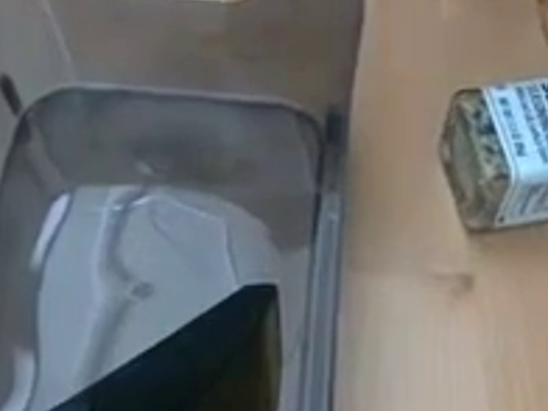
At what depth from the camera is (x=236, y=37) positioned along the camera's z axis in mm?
348

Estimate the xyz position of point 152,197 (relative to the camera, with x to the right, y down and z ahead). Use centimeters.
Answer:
(-4.5, -0.3, 35.2)

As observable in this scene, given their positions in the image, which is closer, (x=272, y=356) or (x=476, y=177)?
(x=272, y=356)

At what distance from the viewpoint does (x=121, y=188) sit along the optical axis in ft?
1.16

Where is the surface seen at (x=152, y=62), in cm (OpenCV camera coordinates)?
(-4.7, -5.7, 36.5)

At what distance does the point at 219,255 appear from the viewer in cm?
33.9

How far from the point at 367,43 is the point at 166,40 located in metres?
0.09

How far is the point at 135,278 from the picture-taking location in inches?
13.18

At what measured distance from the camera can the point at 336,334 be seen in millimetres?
322

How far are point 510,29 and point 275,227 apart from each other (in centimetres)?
14.6

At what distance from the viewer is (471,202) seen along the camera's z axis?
1.090 feet

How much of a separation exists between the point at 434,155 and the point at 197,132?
0.313ft

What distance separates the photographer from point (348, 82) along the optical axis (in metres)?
0.32

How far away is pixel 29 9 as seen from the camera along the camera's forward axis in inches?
13.34

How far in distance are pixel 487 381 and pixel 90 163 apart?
6.71 inches

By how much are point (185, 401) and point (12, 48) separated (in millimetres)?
295

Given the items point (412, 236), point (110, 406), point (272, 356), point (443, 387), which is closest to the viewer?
point (110, 406)

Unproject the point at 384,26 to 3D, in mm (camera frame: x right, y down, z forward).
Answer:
(49, -79, 396)

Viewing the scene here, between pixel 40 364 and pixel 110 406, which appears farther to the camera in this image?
pixel 40 364

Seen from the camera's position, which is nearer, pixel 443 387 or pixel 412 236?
pixel 443 387

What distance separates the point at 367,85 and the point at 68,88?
0.12 meters

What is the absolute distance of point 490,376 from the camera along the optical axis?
1.035 ft

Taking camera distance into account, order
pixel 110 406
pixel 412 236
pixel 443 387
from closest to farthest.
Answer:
pixel 110 406
pixel 443 387
pixel 412 236
